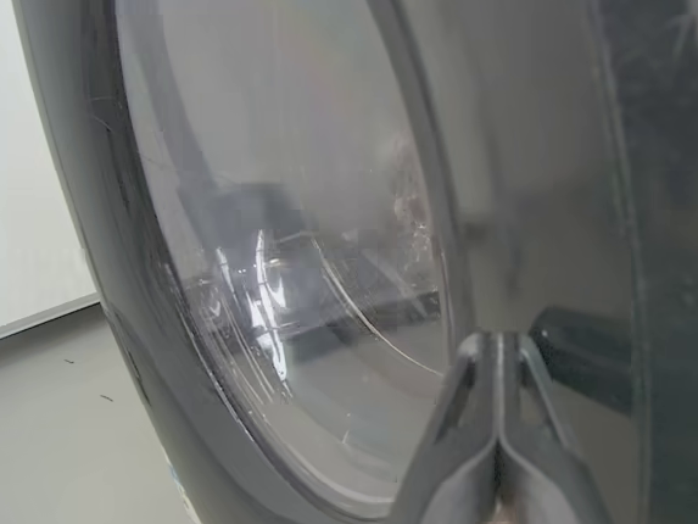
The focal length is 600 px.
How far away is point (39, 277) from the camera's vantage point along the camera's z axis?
1053mm

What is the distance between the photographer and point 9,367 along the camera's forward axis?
1.184 meters

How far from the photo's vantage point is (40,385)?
110.9cm

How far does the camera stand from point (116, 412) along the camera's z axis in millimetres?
1014

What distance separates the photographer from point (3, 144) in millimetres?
1004

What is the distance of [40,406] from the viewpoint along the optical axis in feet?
3.447

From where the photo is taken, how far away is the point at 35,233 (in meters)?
1.043

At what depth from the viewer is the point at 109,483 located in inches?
33.02
